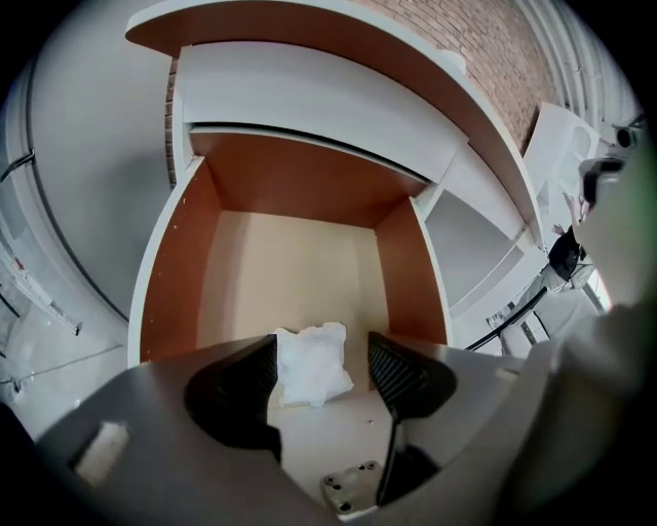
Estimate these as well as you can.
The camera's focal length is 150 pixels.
true distance the wad near 310,365 to point 377,369 - 12.0 cm.
